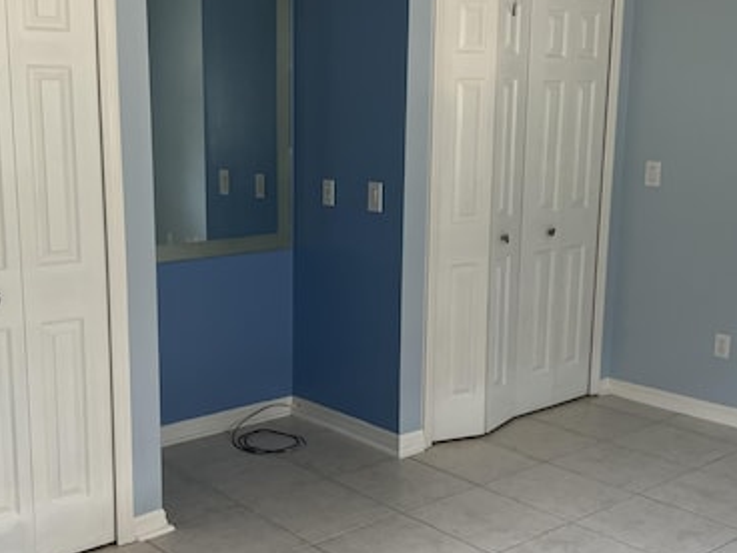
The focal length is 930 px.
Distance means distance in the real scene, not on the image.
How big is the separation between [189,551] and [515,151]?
87.0 inches

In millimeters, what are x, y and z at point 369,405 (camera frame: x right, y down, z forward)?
(1, 566, 4084)

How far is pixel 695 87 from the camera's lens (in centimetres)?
442

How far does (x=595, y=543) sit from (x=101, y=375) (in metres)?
1.75

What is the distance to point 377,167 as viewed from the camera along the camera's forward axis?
3.88 metres

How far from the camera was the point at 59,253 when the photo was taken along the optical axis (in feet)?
9.14

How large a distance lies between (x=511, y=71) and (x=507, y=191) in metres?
0.51

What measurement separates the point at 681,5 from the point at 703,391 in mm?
1792

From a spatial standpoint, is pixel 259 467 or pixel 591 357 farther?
pixel 591 357

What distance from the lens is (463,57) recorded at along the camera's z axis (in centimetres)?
384

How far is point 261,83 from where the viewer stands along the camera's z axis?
13.6 feet

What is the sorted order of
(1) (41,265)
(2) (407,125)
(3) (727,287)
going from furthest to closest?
(3) (727,287) → (2) (407,125) → (1) (41,265)

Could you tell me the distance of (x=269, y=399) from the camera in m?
4.39

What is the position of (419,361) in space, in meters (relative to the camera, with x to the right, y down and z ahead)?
(0.21, 0.36, 3.96)

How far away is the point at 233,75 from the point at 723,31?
7.15 ft

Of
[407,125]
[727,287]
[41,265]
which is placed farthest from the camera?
[727,287]

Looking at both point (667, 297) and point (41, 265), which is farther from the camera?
point (667, 297)

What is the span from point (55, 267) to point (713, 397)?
3.15 m

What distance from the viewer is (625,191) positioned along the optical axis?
4.73 m

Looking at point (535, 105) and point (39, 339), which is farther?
point (535, 105)

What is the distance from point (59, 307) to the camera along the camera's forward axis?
2.80 metres

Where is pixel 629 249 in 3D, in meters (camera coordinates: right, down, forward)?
(1.28, -0.13, 4.74)

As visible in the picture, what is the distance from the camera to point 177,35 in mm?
3826
